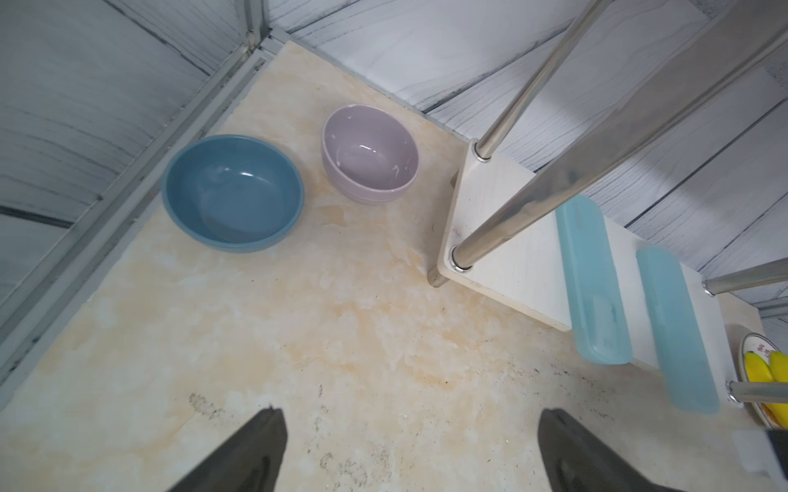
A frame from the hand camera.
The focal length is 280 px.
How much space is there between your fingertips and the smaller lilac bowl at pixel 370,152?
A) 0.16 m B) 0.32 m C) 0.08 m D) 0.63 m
B
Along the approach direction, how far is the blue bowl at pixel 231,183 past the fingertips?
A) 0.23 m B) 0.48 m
A
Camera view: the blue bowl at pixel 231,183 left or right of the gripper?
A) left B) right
A
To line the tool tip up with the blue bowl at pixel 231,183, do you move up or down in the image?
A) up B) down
A
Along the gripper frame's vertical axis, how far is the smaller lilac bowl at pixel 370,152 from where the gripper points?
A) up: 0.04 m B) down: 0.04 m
A
